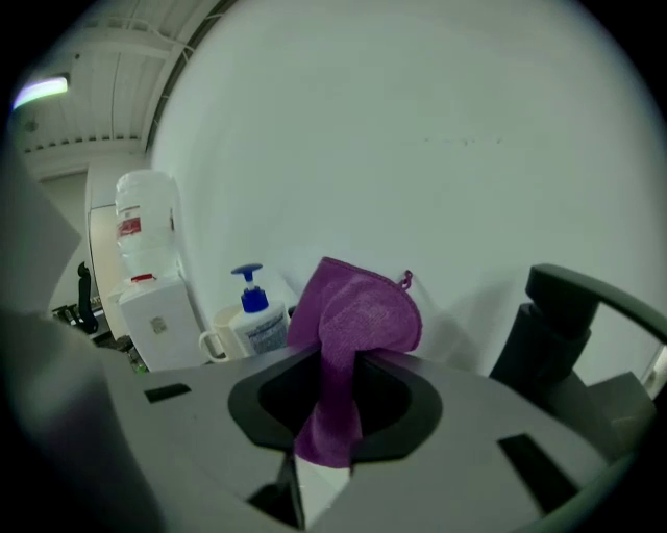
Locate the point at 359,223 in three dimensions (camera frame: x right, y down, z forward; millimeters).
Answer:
(23, -40, 144)

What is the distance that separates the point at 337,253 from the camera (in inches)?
6.43

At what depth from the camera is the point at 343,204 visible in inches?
5.78

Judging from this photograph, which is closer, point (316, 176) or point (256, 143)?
point (316, 176)

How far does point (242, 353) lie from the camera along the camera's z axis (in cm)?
17.1

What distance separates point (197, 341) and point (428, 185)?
0.929 metres

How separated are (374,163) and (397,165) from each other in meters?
0.020

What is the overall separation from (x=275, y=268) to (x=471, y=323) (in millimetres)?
239

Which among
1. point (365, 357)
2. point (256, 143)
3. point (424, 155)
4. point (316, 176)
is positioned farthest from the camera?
point (256, 143)

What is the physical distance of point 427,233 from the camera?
11.9cm

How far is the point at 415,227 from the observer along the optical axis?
4.82 inches

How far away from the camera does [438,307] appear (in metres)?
0.128

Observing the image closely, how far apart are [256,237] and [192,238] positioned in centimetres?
35.9

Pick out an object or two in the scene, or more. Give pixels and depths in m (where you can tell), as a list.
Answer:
- faucet [563,323]
- dispenser [254,319]: 0.167 m
- cloth [350,333]: 0.091 m

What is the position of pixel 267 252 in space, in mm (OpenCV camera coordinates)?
(-96, -19, 215)

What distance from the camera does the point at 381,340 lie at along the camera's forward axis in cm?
9.1

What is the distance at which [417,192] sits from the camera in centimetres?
11.4

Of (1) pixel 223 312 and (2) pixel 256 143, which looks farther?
(1) pixel 223 312
